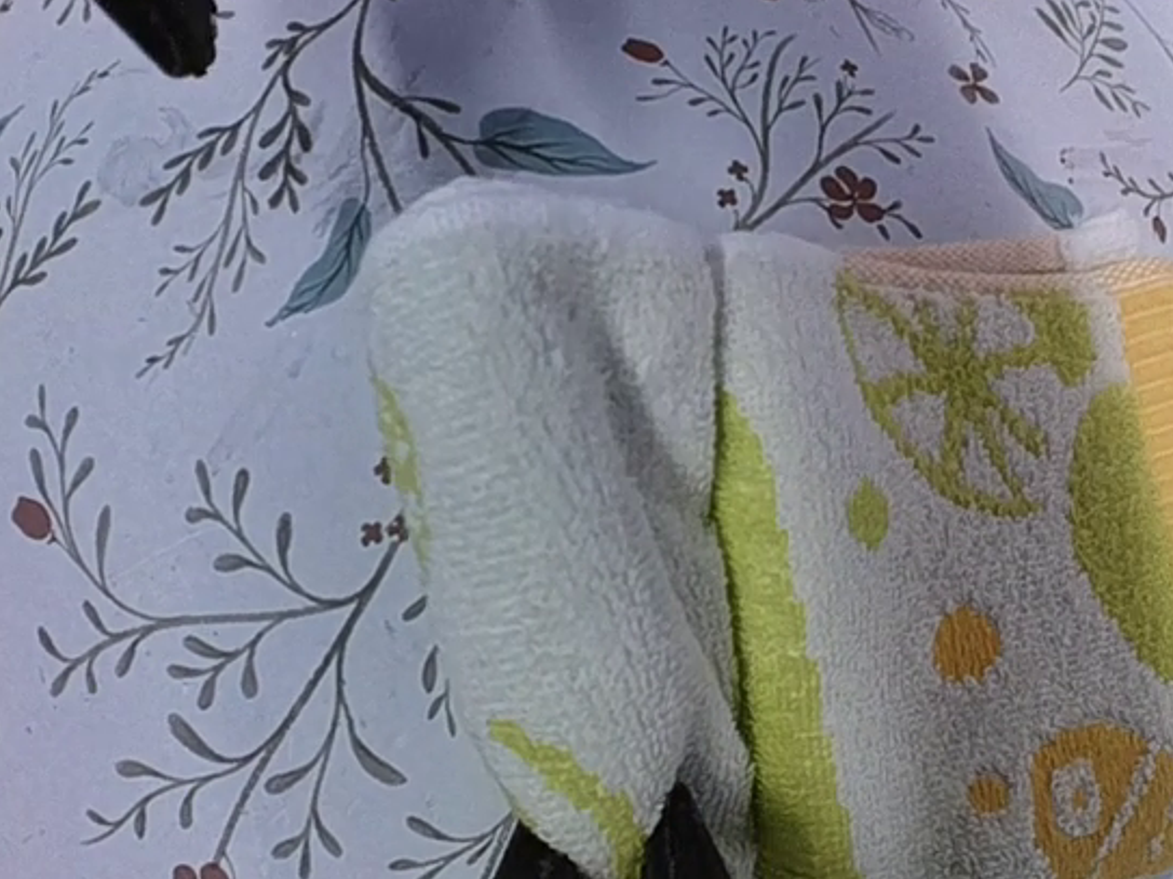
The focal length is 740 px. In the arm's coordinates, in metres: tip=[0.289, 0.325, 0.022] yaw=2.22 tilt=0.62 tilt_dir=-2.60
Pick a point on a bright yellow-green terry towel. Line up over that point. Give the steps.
Bright yellow-green terry towel: pixel (873, 545)
Going straight down, the gripper lands at: (611, 813)
Gap right in the picture ≈ 0.038 m
Gap up in the picture ≈ 0.037 m
Picture right, in the arm's axes = (cos(yaw), sin(yaw)) = (cos(2.22), sin(2.22)) = (-0.605, 0.797)
Picture up, in the arm's axes = (-sin(yaw), cos(yaw)) = (-0.797, -0.605)
Move = gap right × picture right + gap up × picture up = 0.038 × (-0.605, 0.797) + 0.037 × (-0.797, -0.605) = (-0.052, 0.008) m
New position = tip + move = (0.289, 0.325) + (-0.052, 0.008) = (0.237, 0.333) m
Distance to move = √((-0.052)² + 0.008²) = 0.053 m
Lined up to begin with (within 0.02 m)? 0.053 ≥ 0.02, so no
